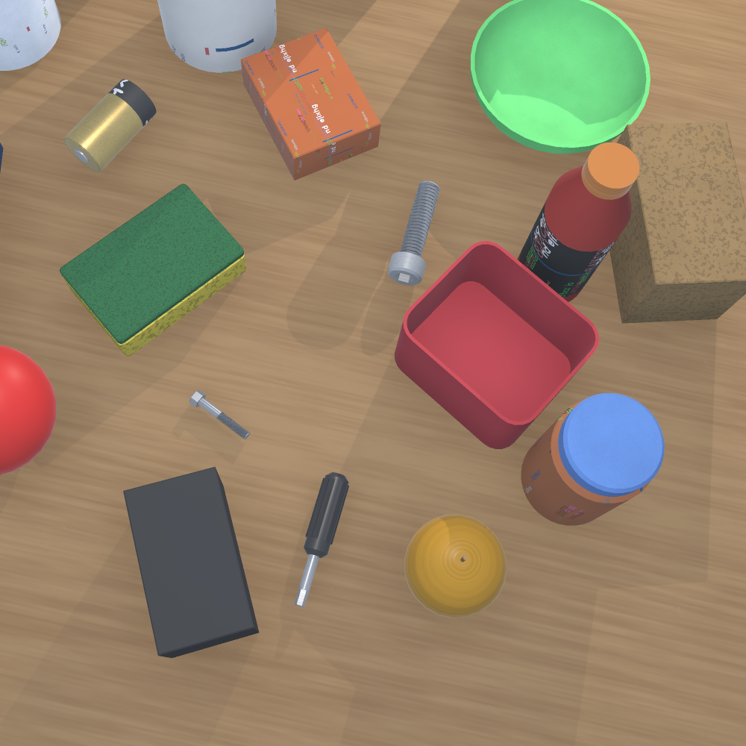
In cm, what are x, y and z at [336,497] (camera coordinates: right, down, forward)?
(-2.3, 7.9, 59.9)

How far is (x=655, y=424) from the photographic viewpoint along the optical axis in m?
0.53

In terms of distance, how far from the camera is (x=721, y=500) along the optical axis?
2.072 ft

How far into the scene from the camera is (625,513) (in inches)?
24.58

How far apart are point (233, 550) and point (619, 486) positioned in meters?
0.22

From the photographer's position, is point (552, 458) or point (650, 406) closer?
point (552, 458)

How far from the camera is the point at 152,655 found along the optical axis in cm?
57.7

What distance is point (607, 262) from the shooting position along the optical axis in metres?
0.68

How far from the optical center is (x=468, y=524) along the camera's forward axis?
56.5 cm

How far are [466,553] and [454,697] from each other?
100mm

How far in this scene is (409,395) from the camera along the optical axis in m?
0.64

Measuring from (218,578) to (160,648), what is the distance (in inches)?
1.94

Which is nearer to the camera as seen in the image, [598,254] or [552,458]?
[552,458]

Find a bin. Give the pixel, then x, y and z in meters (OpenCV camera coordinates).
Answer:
(493, 343), at (0.084, -0.021, 0.653)

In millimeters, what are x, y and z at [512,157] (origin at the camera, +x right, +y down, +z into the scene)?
(105, -162, 704)

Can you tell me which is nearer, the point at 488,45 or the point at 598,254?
the point at 598,254

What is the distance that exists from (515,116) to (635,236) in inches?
5.80

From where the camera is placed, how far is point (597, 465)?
1.715ft
